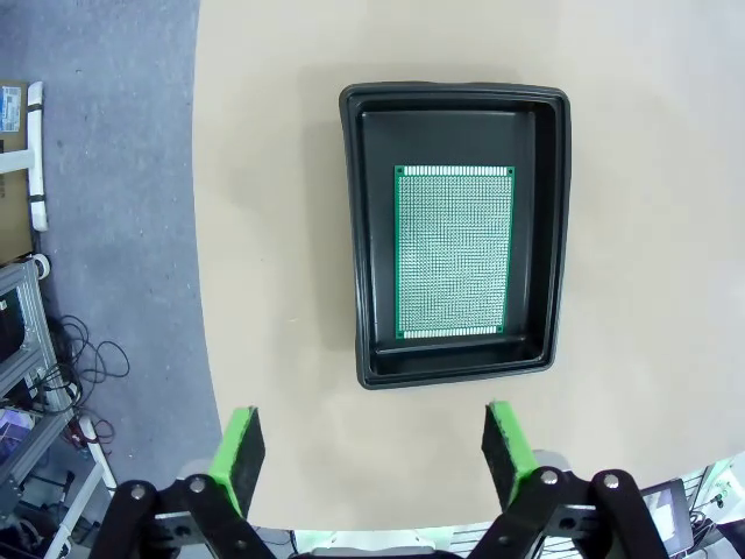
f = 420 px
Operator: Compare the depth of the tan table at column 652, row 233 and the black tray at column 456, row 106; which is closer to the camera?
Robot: the black tray
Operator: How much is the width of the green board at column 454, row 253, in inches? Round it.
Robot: 3 inches
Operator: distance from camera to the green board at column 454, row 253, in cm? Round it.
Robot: 28 centimetres
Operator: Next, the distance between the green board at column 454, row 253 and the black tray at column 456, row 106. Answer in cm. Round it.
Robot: 10 centimetres
